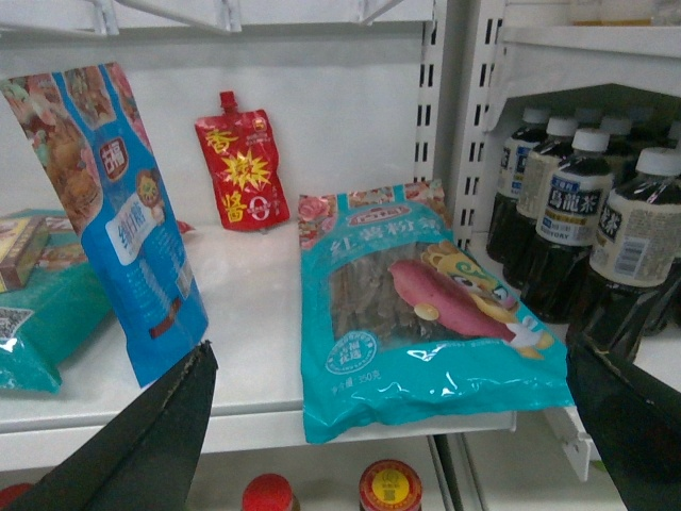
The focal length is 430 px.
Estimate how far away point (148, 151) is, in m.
0.352
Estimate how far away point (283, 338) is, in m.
0.387
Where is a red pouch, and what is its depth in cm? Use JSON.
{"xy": [243, 176], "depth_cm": 56.0}
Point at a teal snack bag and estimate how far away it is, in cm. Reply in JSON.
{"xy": [415, 309], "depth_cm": 34.7}
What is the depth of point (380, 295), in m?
0.377
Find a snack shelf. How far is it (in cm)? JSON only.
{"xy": [256, 309], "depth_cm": 42.8}
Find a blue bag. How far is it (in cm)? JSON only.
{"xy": [129, 224], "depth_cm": 30.3}
